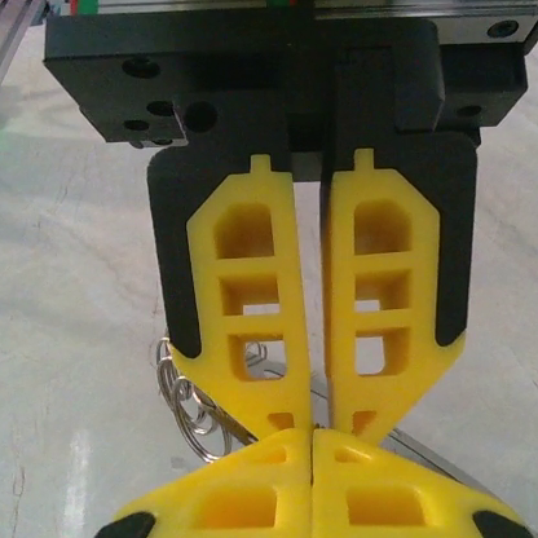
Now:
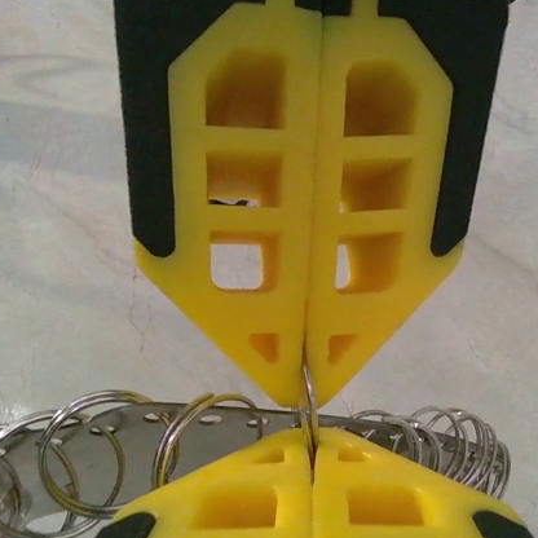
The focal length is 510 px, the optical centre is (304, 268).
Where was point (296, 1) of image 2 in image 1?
moved
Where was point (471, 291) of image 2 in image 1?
[531, 314]
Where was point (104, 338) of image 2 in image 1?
[121, 380]
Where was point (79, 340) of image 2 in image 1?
[95, 384]
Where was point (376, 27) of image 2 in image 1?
moved
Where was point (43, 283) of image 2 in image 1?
[62, 322]
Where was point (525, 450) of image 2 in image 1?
out of view
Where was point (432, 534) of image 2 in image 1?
on the gripper
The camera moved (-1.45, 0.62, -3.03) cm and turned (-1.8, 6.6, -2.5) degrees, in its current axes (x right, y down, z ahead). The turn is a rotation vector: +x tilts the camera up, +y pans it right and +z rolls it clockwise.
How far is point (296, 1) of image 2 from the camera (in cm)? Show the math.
In image 1: it moved, so can't triangulate
Depth ≈ 6.4 cm
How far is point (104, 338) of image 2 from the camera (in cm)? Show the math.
In image 1: (121, 380)
Lens distortion: small
With the camera's turn undone = (121, 380) rotated by (1.8, -6.6, 2.5) degrees = (48, 359)
Shift in x = 48 − 104 = -56 px
Pixels from centre = 48 − 304 = -256 px
Depth = (focal length × move right − pixels from centre × move ahead) / shift = (510 × (-1.45) − (-256) × (-3.03)) / (-56) = (-739.5 − 775.68) / (-56) = -1515.18 / (-56) = 27.1 cm
